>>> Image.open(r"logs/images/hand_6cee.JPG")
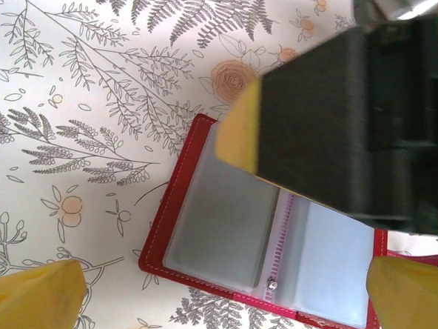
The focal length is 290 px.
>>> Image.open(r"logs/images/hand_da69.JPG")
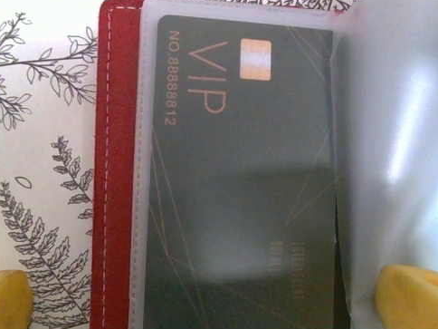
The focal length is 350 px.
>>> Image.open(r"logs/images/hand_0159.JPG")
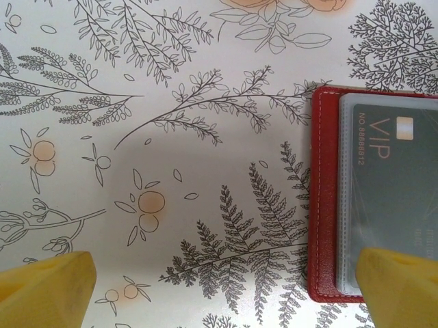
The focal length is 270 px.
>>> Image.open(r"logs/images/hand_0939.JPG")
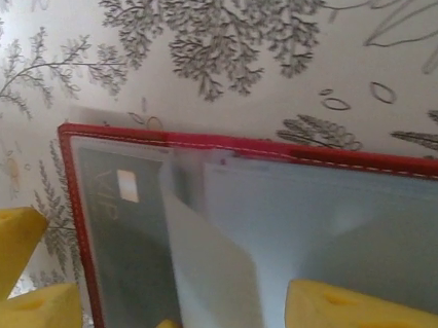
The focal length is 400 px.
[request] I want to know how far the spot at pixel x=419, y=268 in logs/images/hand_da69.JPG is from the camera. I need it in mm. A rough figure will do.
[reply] 90mm.
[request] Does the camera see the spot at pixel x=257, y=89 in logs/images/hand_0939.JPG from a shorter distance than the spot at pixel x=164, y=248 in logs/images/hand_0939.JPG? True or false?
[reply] True.
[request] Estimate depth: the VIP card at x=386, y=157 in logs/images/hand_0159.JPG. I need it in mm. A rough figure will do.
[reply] 126mm.
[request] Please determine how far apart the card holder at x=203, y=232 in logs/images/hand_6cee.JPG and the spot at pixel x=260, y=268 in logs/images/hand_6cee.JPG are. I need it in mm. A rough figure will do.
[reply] 42mm.
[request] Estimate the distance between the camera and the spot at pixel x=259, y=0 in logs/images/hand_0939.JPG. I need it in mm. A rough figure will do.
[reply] 98mm.
